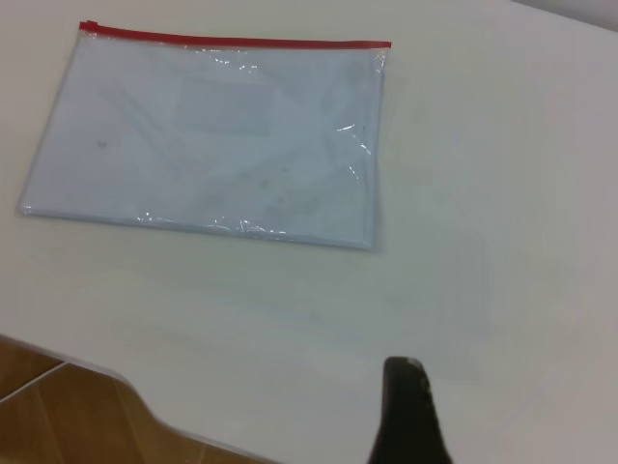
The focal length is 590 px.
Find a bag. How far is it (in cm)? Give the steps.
Position in the image: (200, 134)
Edge pixels: (50, 117), (376, 145)
Size in pixels = sqrt((376 - 50)**2 + (145 - 117)**2) = 327 px
True size ~ 31.2 cm
Depth = focal length * true size / size in pixels = 590 * 31.2 / 327 = 56.3 cm
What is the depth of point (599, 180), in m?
0.576
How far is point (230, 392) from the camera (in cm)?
45.2
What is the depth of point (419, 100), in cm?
60.5
